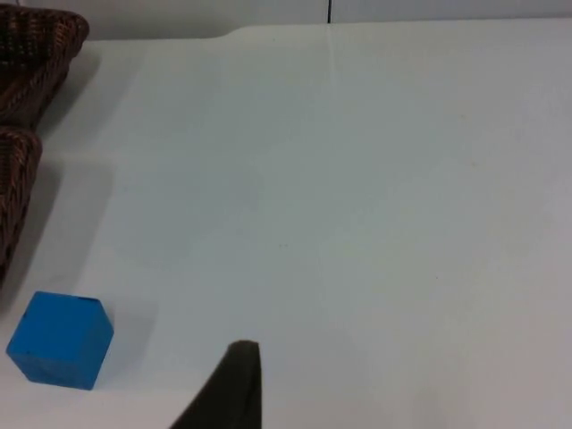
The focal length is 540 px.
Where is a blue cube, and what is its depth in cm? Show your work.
Location: (62, 340)
Endpoints: (53, 384), (66, 295)
Size in the image = √((66 − 53)² + (384 − 295)²) = 90 px
True size ≈ 6.6 cm
Distance = focal length × true size ÷ size in the image = 540 × 6.6 ÷ 90 = 39.6 cm
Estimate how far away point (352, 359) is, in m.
0.418
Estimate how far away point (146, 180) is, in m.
0.543
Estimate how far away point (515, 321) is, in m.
0.438
